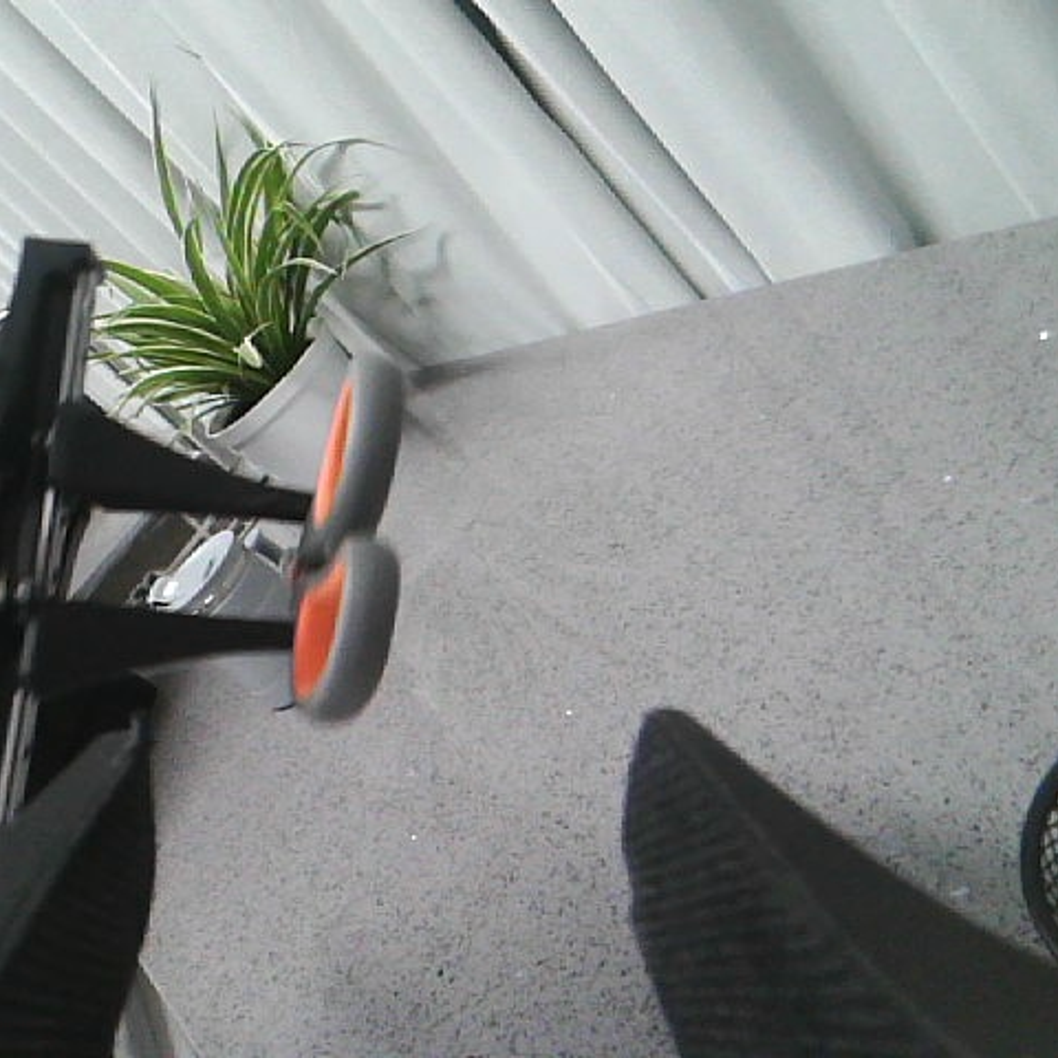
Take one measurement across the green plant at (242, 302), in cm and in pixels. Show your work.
Actual size ≈ 28.6 cm
Endpoints: (221, 412), (274, 143)
Apparent size = √((274 − 221)² + (412 − 143)²) = 274 px
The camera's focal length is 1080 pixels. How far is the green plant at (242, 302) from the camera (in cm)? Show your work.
Depth = focal length × actual size ÷ apparent size = 1080 × 28.6 ÷ 274 = 112.7 cm
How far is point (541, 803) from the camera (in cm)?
56.4
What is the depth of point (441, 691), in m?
0.719
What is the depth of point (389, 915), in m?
0.594
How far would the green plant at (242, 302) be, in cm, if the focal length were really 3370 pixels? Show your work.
Depth = focal length × actual size ÷ apparent size = 3370 × 28.6 ÷ 274 = 351.8 cm
